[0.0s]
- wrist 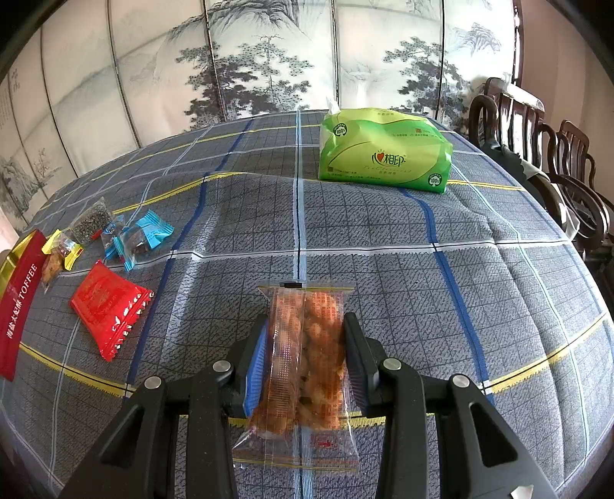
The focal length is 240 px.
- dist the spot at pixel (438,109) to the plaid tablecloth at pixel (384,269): 1.287 meters
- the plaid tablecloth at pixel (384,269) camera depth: 0.170 meters
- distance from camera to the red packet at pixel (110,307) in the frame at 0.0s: 0.140 meters
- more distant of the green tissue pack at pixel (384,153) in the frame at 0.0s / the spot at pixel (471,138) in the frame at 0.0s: The spot at pixel (471,138) in the frame at 0.0s
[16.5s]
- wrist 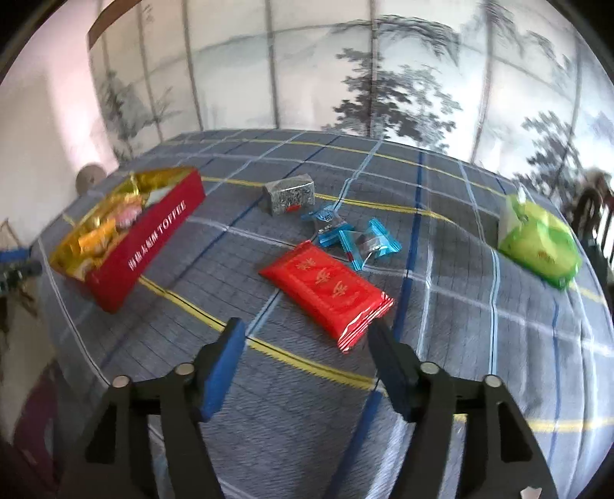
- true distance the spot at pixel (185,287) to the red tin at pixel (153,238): 0.101 meters
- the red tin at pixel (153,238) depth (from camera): 0.267 meters
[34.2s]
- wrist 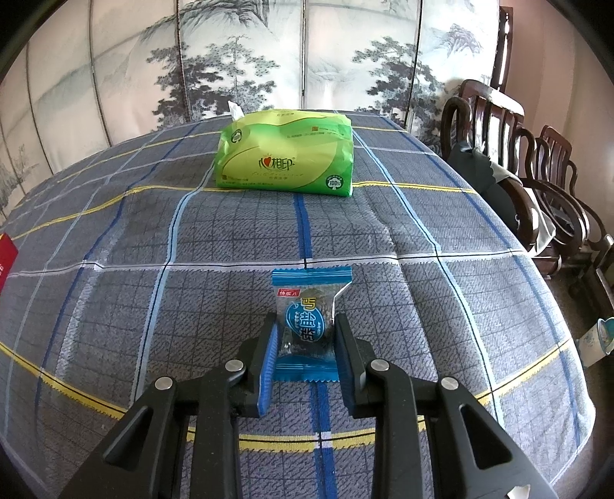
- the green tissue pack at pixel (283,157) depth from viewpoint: 0.200 meters
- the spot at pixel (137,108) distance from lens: 0.689 meters
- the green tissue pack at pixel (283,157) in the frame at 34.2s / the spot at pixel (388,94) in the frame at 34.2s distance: 1.031 meters
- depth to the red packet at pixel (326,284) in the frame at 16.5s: 0.206 meters
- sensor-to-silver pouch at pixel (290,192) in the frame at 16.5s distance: 0.305 meters
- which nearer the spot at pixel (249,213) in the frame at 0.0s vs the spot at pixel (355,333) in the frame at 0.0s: The spot at pixel (355,333) in the frame at 0.0s
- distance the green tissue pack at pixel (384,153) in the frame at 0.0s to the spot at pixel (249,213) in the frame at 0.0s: 0.150 meters
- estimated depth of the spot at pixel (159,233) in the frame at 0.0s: 0.202 meters
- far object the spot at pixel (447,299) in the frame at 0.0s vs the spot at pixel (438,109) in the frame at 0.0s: The spot at pixel (438,109) in the frame at 0.0s
